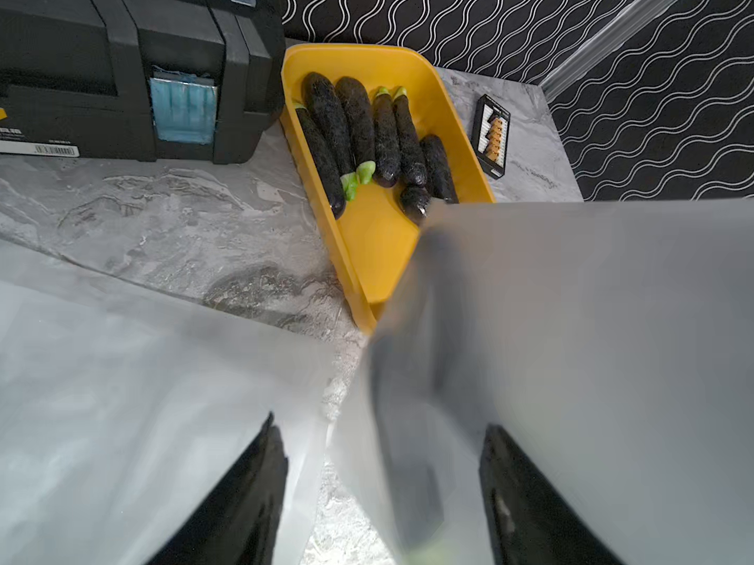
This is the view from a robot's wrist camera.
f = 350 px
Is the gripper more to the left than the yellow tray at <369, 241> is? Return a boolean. false
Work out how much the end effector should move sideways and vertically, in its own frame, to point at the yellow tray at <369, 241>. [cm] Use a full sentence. The in-plane displacement from the gripper axis to the yellow tray at <369, 241> amounts to 1.9 cm left and 11.0 cm down.
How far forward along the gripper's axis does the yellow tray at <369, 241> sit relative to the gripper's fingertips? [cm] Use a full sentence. Counting only the direction the gripper points, the yellow tray at <369, 241> is ahead of the jaw tips by 34.6 cm.
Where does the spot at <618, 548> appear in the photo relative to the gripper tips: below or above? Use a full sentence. In the photo, the spot at <618, 548> is below the gripper tips.
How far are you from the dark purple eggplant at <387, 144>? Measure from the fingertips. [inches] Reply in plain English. Straight-line range from the fingertips to the dark purple eggplant at <387, 144>: 16.1 in.
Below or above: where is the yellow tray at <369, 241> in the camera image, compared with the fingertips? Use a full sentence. In the camera image, the yellow tray at <369, 241> is above the fingertips.
